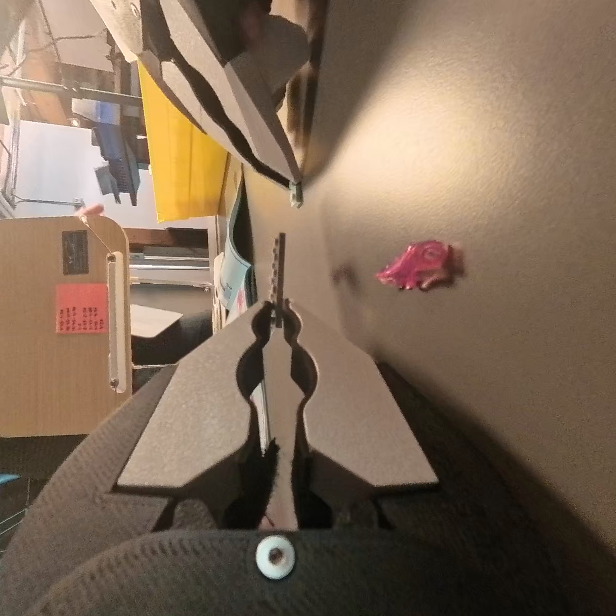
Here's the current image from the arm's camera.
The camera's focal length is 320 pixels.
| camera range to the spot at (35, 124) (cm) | 471.5 |
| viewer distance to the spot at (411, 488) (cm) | 6.3 |
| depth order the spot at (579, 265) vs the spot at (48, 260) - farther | spot at (48, 260) |
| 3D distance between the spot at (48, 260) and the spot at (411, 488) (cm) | 60.9 |
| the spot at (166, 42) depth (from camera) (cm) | 18.9 |
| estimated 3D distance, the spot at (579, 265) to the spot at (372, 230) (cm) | 7.2 |
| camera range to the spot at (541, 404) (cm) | 7.1 |
